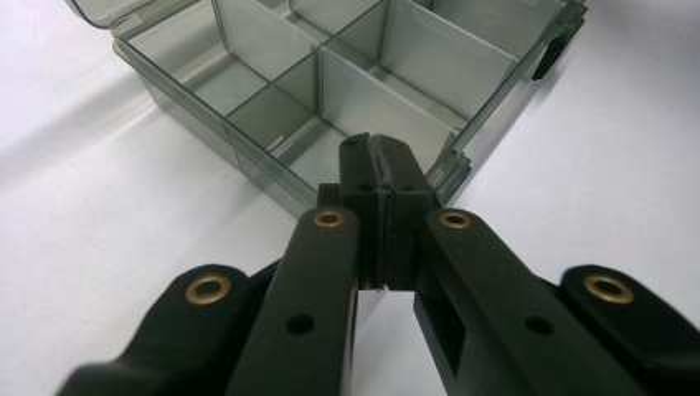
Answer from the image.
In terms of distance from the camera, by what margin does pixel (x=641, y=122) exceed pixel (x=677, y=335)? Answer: ~13.6 cm.
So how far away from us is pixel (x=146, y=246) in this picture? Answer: ~13.7 cm.
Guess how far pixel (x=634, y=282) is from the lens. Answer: ~6.0 cm.
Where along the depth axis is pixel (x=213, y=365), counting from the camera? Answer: ~4.9 cm.
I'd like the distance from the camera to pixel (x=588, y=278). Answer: ~6.1 cm.
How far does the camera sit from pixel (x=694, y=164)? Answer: ~17.5 cm.
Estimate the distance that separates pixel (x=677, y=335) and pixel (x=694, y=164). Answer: ~18.0 cm.
